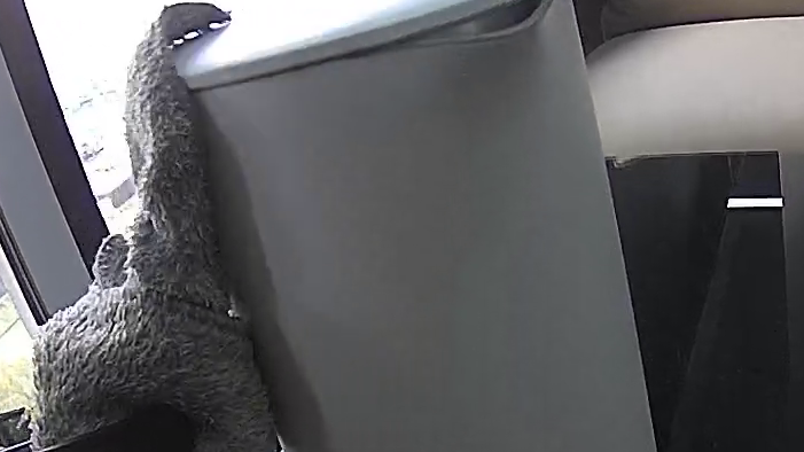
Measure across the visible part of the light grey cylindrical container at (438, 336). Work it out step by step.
True size ≈ 11.9 cm
Opposite edges: (256, 346), (626, 277)
Size in pixels = sqrt((626 - 256)^2 + (346 - 277)^2) = 376 px
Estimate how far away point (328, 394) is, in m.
0.252
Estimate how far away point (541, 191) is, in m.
0.230
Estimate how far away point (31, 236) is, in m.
1.095
